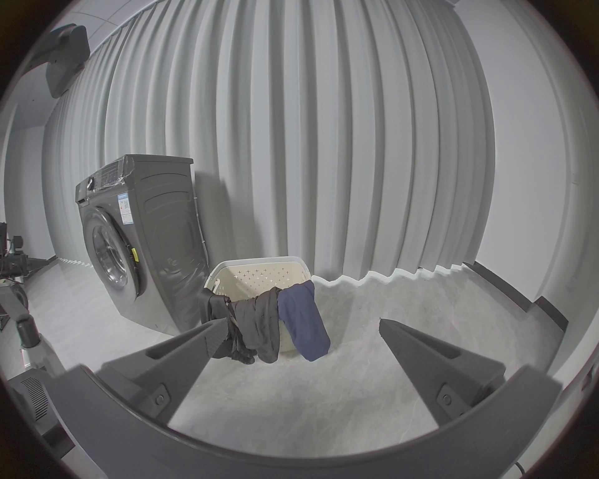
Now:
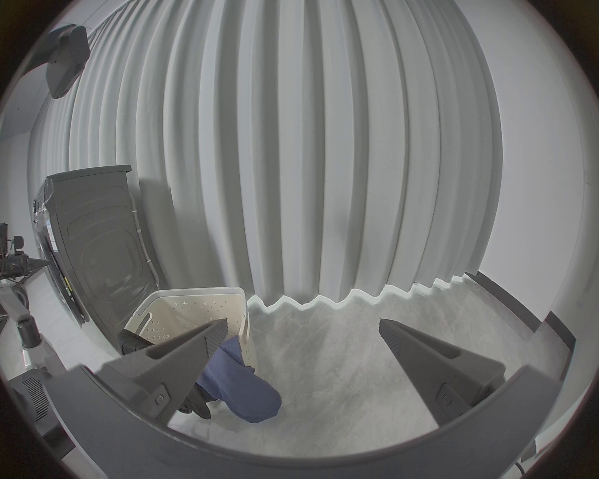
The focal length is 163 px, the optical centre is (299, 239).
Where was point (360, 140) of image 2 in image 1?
[378, 153]
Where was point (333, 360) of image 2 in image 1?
[359, 320]
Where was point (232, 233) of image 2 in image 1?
[278, 220]
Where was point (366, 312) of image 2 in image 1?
[381, 288]
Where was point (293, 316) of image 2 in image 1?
[323, 290]
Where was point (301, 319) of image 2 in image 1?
[330, 292]
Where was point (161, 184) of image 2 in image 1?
[214, 178]
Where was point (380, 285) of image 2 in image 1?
[392, 268]
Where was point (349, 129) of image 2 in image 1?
[371, 144]
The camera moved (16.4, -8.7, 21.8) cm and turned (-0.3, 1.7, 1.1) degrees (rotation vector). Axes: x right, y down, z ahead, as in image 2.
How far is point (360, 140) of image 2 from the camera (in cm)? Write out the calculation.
Match in image 1: (378, 153)
Lens distortion: too large to triangulate
Depth by eye ~ 61.4 cm
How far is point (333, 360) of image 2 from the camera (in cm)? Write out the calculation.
Match in image 1: (359, 320)
Lens distortion: too large to triangulate
Depth by eye ~ 57.9 cm
